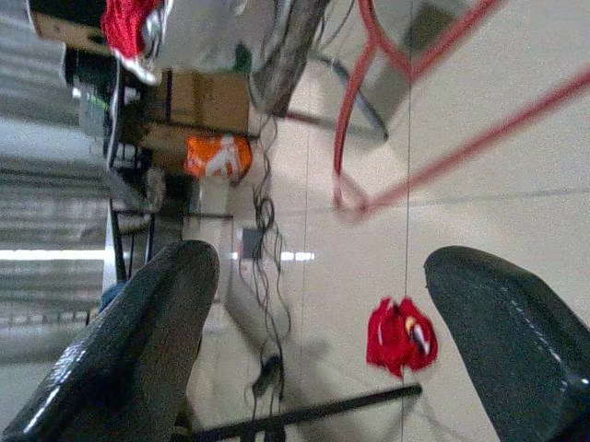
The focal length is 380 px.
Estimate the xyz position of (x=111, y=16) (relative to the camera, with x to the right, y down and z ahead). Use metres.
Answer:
(-0.389, -0.429, 0.772)

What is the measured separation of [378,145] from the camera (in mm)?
1149

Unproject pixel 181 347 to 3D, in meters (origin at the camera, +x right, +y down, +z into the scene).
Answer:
(-0.025, 0.027, 0.080)

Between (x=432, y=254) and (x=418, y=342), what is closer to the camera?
(x=432, y=254)

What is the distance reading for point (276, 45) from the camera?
32.80 inches

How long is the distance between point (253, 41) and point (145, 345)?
2.820ft

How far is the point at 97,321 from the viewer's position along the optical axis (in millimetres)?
64

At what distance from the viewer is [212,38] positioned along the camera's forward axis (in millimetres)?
777

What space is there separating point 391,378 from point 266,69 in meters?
0.889

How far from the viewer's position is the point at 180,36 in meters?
0.738

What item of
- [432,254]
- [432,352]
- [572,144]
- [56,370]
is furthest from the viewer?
[432,352]

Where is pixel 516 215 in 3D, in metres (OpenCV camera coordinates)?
(0.459, -0.015, 0.783)

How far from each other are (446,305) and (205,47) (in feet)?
2.717

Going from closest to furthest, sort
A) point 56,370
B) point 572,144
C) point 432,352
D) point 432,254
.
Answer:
point 56,370 < point 432,254 < point 572,144 < point 432,352

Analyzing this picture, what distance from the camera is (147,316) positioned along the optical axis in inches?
2.60

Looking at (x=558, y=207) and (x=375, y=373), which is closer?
(x=558, y=207)

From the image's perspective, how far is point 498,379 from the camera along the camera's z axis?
75 mm

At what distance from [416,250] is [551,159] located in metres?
0.385

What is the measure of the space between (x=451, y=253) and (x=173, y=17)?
0.776 m

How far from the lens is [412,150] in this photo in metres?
1.028

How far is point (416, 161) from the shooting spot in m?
1.016

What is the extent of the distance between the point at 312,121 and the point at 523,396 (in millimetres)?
967

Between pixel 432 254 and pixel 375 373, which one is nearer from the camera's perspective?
pixel 432 254
